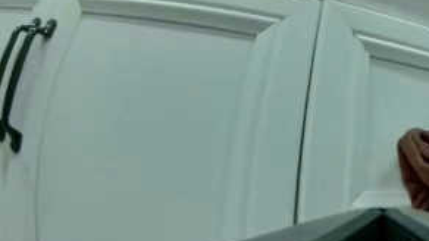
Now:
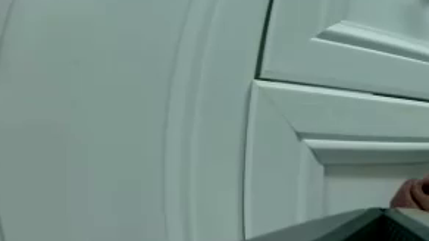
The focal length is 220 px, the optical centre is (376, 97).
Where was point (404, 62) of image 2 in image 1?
hidden
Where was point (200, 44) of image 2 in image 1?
[244, 234]
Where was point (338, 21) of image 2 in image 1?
[360, 194]
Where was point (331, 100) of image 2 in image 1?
out of view
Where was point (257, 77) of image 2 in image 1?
out of view
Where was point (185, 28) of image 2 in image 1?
[227, 219]
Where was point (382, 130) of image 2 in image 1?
out of view
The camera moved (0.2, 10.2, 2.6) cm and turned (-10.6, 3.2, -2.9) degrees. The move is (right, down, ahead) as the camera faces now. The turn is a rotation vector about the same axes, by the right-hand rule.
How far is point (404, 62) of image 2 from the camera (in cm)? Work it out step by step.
In image 1: hidden, so can't triangulate
Depth by eye ≈ 18.0 cm
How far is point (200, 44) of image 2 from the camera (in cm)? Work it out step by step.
In image 1: (244, 234)
Lens distortion: too large to triangulate
Depth by eye ≈ 11.5 cm
